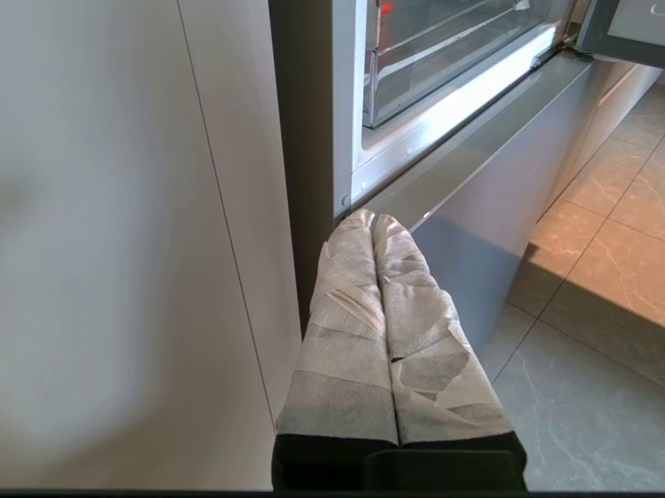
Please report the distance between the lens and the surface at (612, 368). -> 46.5 in.
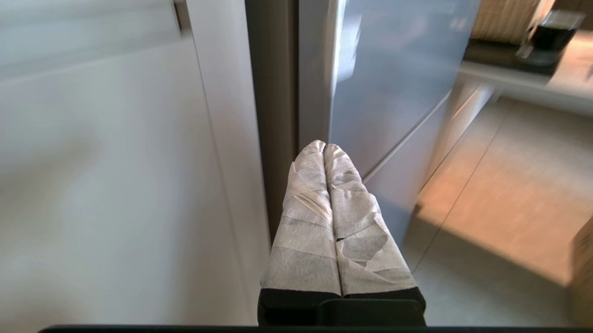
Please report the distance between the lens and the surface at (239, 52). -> 11.3 in.
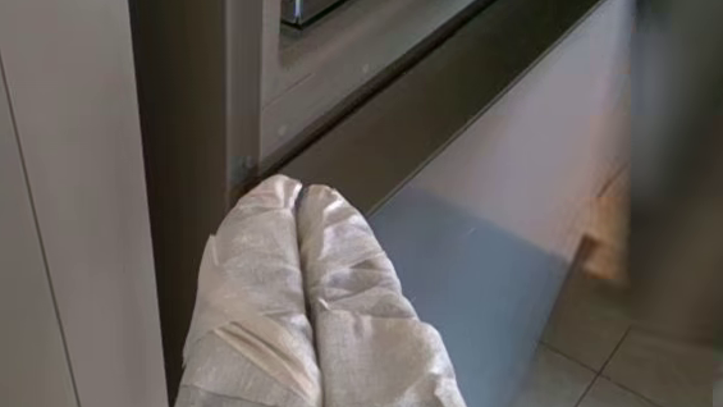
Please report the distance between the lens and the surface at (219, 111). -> 14.5 in.
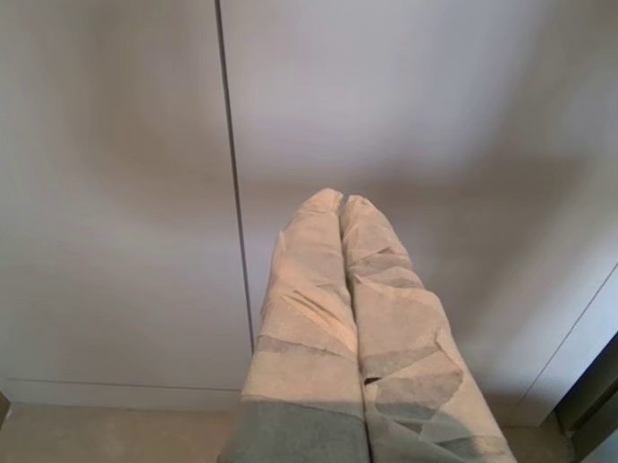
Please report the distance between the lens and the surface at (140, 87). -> 19.8 in.
